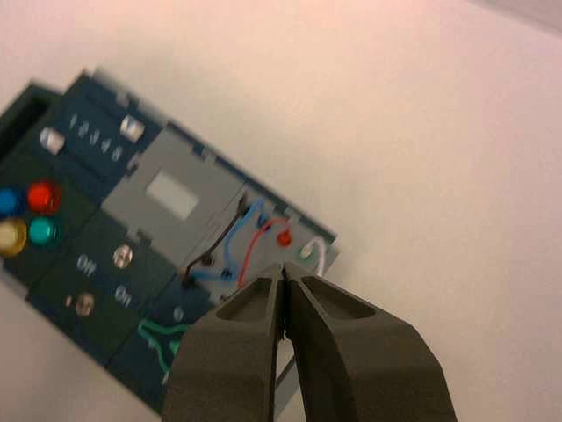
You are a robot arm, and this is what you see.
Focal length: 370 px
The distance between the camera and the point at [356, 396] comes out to 2.7 inches.
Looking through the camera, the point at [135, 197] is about 13.8 inches away.
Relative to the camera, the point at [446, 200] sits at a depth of 17.7 inches.
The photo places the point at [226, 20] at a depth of 19.3 inches.
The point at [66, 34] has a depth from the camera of 19.0 inches.
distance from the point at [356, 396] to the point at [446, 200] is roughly 16.6 inches
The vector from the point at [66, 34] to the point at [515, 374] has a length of 26.9 inches.
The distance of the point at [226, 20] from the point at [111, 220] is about 12.3 inches.
